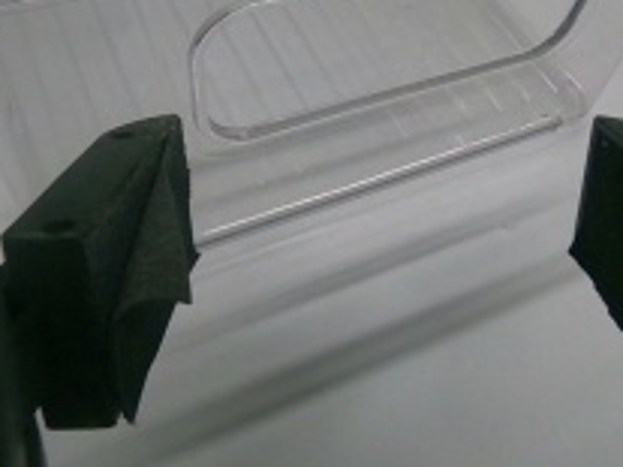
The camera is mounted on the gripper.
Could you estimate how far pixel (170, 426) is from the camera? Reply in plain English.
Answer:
Pixel (170, 426) sits about 13.8 cm away.
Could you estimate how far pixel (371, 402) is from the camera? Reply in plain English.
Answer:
Pixel (371, 402) sits about 14.3 cm away.
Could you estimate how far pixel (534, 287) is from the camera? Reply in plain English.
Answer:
Pixel (534, 287) sits about 16.0 cm away.
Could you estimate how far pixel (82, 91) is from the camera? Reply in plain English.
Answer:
Pixel (82, 91) sits about 10.5 cm away.
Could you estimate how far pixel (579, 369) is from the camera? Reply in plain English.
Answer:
Pixel (579, 369) sits about 15.0 cm away.
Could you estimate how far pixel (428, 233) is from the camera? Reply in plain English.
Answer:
Pixel (428, 233) sits about 16.6 cm away.
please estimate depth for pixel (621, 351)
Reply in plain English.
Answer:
Looks like 15.3 cm.
